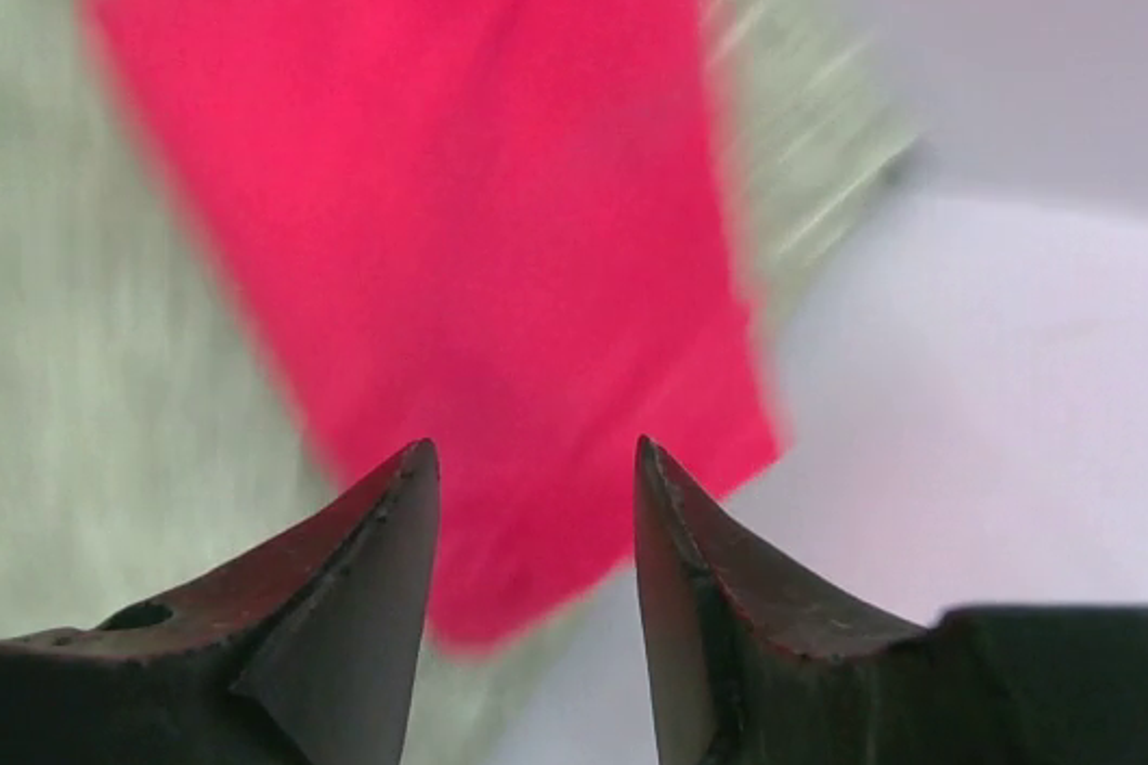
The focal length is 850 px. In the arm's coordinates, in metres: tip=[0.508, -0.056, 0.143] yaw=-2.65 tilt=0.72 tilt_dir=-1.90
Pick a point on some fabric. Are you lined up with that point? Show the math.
Fabric: at (471, 245)
Going straight down, the gripper lands at: (331, 289)
Gap right in the picture ≈ 0.044 m
Gap up in the picture ≈ 0.005 m
Picture right, in the arm's axes = (cos(yaw), sin(yaw)) = (cos(-2.65), sin(-2.65)) = (-0.882, -0.472)
Picture up, in the arm's axes = (-sin(yaw), cos(yaw)) = (0.472, -0.882)
Move = gap right × picture right + gap up × picture up = 0.044 × (-0.882, -0.472) + 0.005 × (0.472, -0.882) = (-0.036, -0.025) m
Goal = tip + move = (0.508, -0.056) + (-0.036, -0.025) = (0.472, -0.081) m
Length of the move = √((-0.036)² + (-0.025)²) = 0.044 m
Lined up (within 0.02 m)? 0.044 ≥ 0.02, so no
